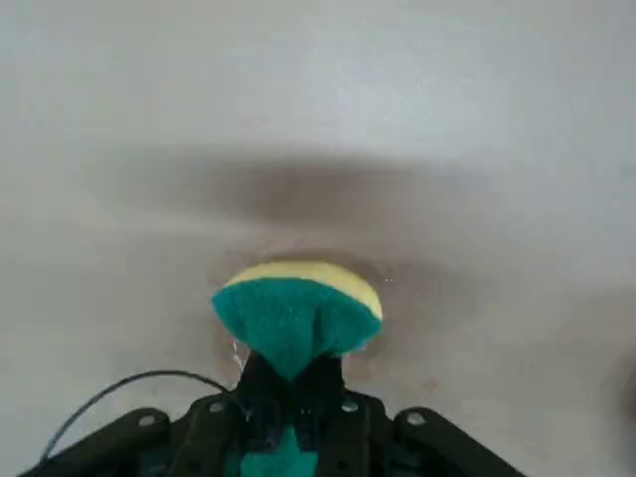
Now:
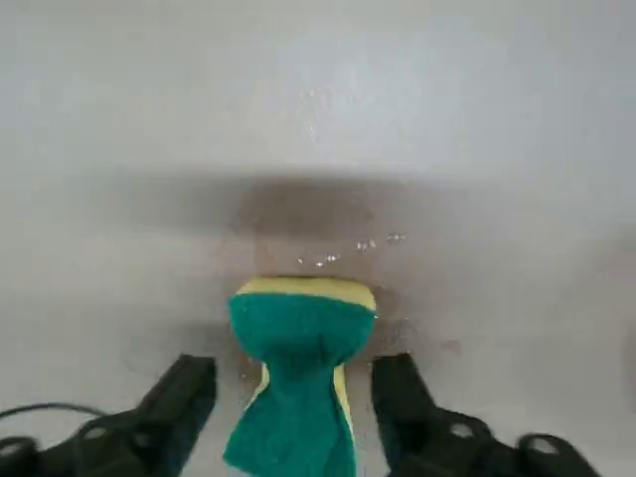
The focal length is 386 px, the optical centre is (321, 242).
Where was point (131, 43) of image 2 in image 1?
[141, 75]
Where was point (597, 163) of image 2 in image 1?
[586, 223]
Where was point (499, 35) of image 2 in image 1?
[501, 94]
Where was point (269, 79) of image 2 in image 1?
[274, 120]
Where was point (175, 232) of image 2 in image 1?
[175, 257]
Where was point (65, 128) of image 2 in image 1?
[73, 151]
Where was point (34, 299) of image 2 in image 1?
[36, 309]
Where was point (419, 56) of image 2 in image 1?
[422, 108]
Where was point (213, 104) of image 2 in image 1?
[217, 140]
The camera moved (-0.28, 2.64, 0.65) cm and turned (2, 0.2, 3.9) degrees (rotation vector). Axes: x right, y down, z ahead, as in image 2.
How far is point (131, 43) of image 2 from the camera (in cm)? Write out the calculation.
In image 1: (141, 75)
Lens distortion: small
Corrected for the turn = (141, 75) rotated by (-2, -0.2, -3.9) degrees = (131, 103)
Disparity in y = 103 - 43 = 60 px
Pixels from centre = 103 - 242 = -139 px
Depth = (focal length × move down - pixels from centre × move ahead) / disparity = (386 × 2.64 - (-139) × 0.65) / 60 = (1019.04 - (-90.35)) / 60 = 1109.39 / 60 = 18.5 cm
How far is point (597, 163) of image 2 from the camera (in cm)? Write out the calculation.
In image 1: (586, 223)
Lens distortion: small
Corrected for the turn = (586, 223) rotated by (-2, -0.2, -3.9) degrees = (582, 219)
Disparity in y = 219 - 163 = 56 px
Pixels from centre = 219 - 242 = -23 px
Depth = (focal length × move down - pixels from centre × move ahead) / disparity = (386 × 2.64 - (-23) × 0.65) / 56 = (1019.04 - (-14.95)) / 56 = 1033.99 / 56 = 18.5 cm
